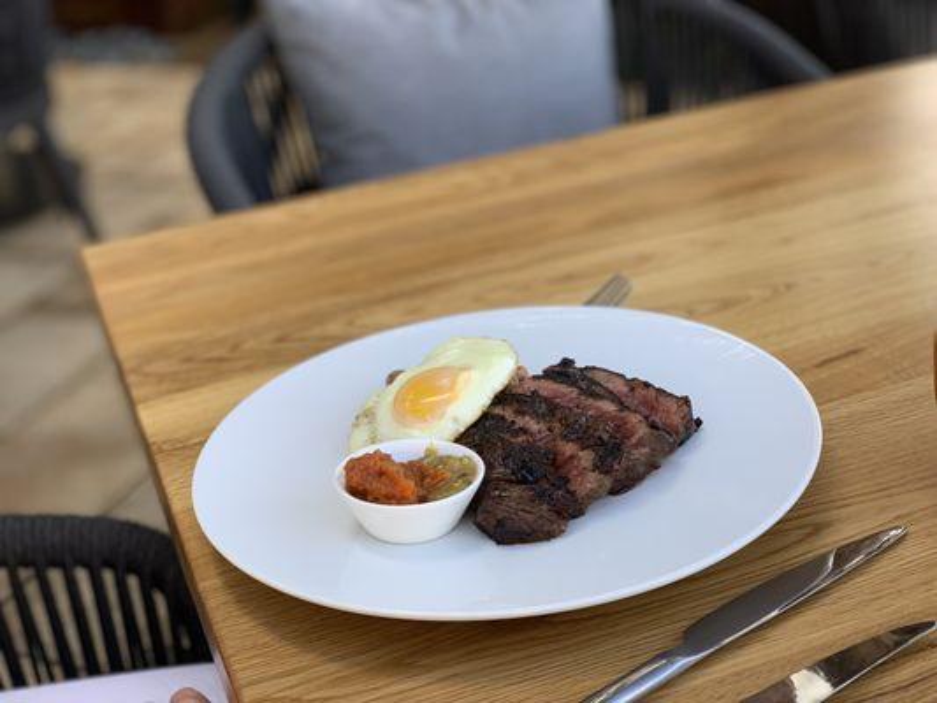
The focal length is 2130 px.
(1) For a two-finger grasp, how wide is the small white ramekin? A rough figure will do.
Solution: 6 centimeters
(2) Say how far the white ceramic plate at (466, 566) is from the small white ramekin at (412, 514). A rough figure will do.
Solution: 3 centimeters
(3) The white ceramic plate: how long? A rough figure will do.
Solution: 30 centimeters
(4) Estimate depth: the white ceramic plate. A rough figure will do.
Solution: 96 centimeters
